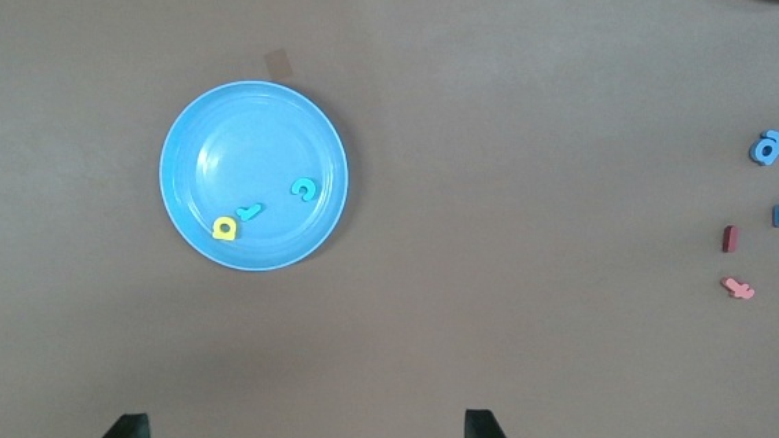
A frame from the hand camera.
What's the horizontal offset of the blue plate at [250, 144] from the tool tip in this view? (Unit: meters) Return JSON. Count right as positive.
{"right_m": -0.091}
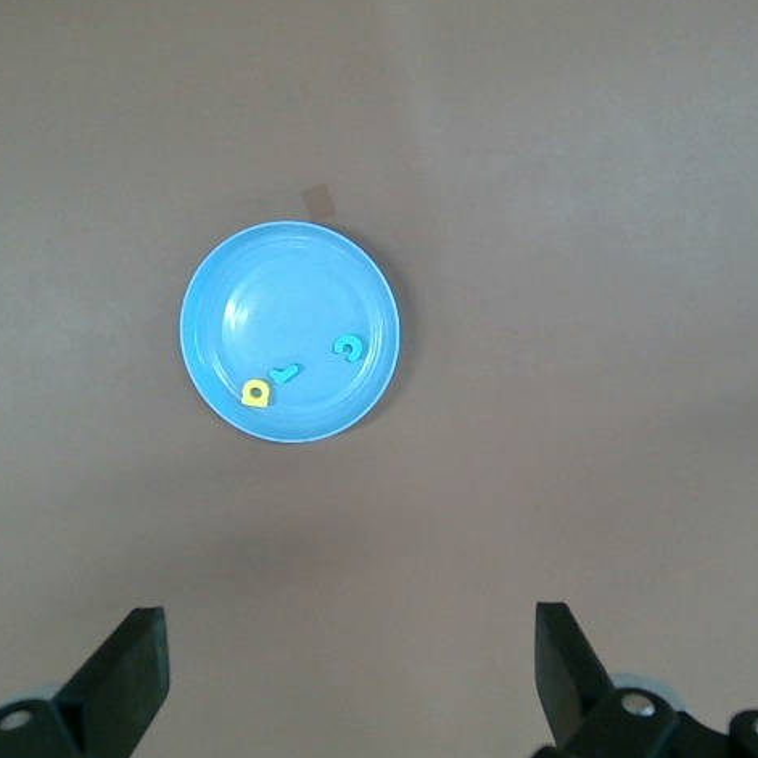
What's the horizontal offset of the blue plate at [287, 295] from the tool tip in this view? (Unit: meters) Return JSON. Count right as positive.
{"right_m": -0.088}
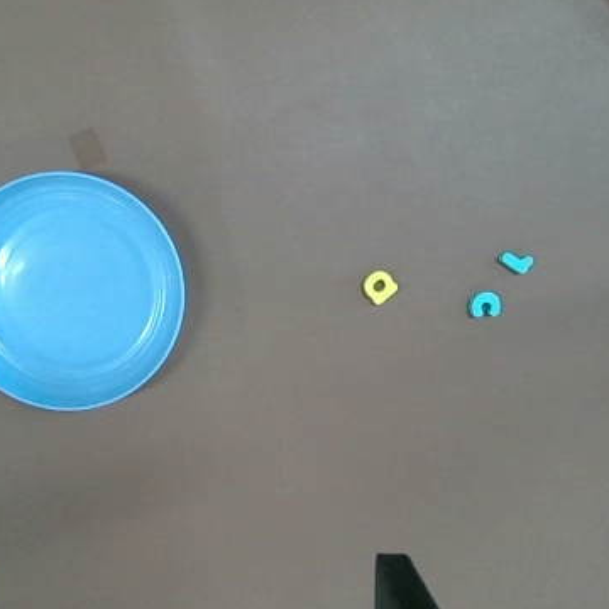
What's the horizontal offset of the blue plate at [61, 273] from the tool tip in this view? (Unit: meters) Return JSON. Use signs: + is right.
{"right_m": -0.130}
